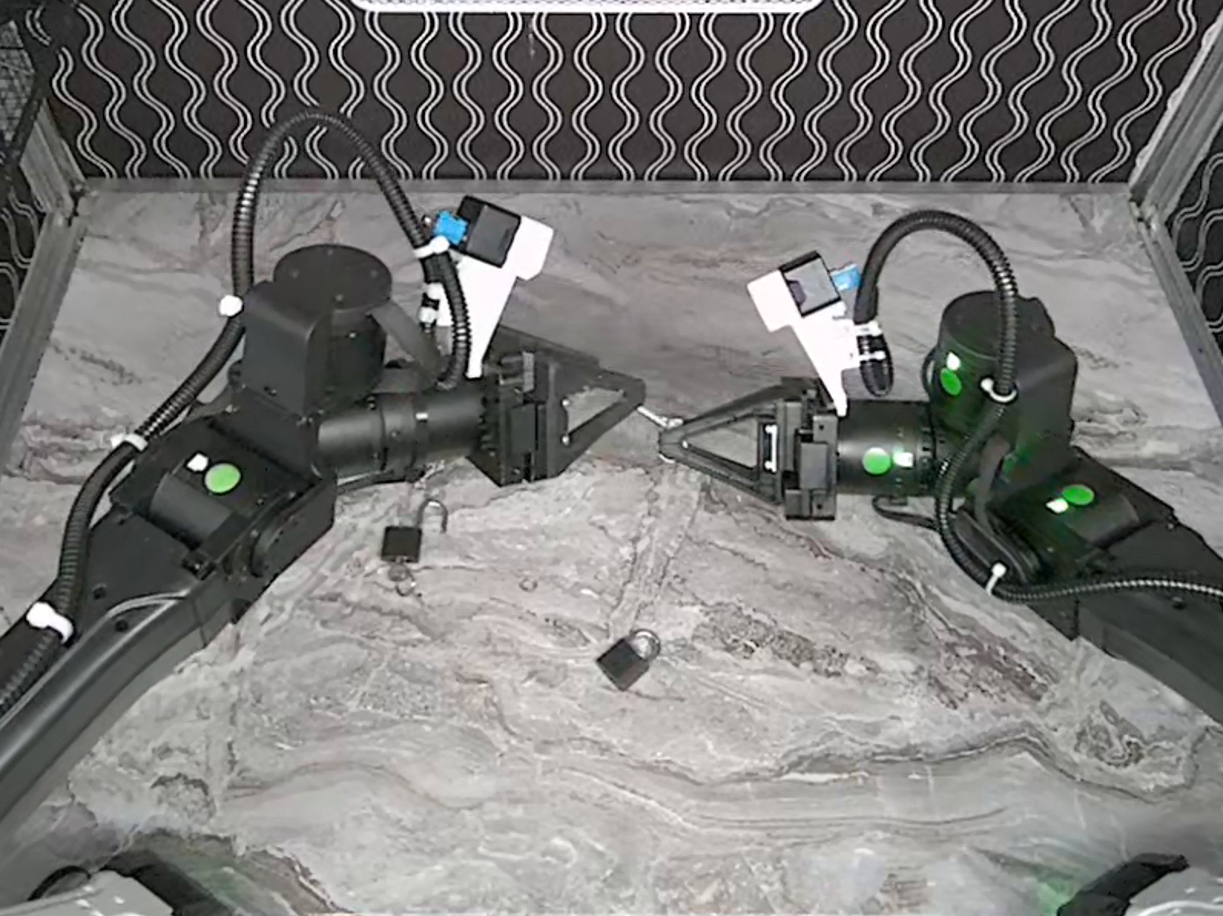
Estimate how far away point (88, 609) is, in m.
0.478
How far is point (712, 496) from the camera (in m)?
0.995
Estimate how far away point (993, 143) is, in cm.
122.0
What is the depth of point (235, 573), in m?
0.513
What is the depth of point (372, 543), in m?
0.962
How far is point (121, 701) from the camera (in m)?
0.490
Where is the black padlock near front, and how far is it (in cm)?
(398, 543), 95.9 cm
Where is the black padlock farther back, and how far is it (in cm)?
(625, 662), 89.7 cm
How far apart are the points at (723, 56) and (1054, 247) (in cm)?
39.6
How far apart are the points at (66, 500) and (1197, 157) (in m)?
1.153
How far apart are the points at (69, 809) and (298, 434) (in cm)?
48.2
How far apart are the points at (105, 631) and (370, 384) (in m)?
0.165
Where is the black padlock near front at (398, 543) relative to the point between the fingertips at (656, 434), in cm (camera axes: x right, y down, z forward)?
-19.1, 12.0, 26.3
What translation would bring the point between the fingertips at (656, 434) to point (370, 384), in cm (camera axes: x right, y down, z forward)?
-15.4, -3.9, -12.7
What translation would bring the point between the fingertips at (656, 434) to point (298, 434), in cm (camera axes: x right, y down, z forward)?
-18.4, -1.7, -15.3
